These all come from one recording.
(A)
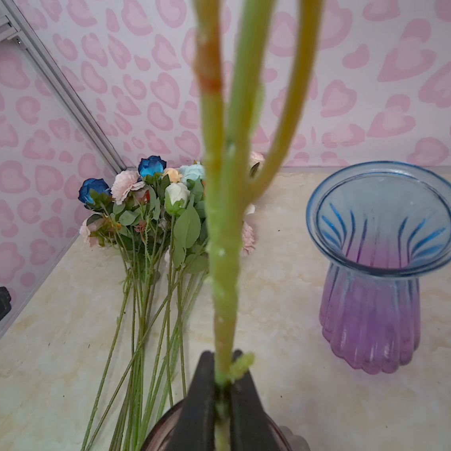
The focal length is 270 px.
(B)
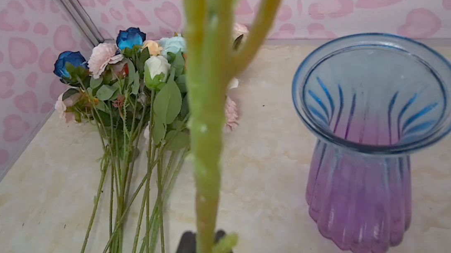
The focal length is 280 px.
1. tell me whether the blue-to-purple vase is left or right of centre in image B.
right
